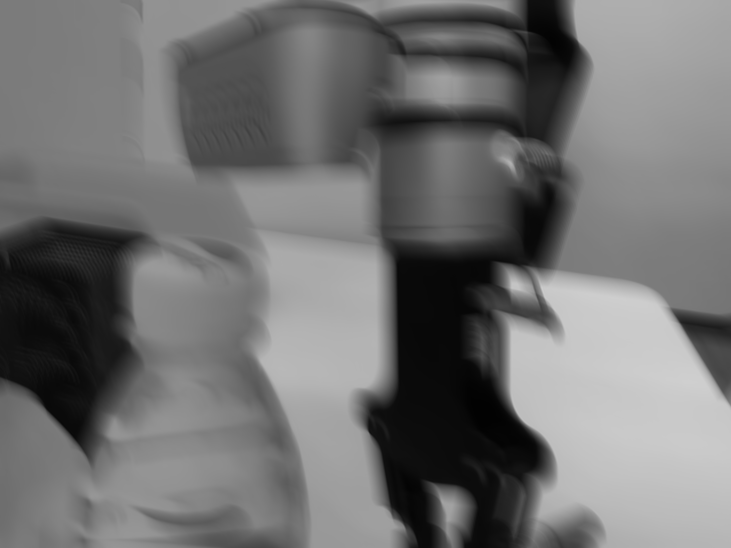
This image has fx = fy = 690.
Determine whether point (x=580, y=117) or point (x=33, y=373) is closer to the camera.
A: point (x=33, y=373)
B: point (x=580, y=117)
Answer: A: point (x=33, y=373)
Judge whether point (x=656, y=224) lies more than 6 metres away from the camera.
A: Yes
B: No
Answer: B: No
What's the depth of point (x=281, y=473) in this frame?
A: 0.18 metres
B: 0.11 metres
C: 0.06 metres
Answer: A: 0.18 metres
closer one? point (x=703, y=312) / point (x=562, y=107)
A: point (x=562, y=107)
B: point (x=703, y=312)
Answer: A: point (x=562, y=107)
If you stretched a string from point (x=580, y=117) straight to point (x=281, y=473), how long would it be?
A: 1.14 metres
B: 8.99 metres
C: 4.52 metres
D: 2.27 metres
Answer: D: 2.27 metres
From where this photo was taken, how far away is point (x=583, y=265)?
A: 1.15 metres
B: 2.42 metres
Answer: B: 2.42 metres
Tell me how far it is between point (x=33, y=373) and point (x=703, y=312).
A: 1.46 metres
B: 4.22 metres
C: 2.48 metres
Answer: C: 2.48 metres
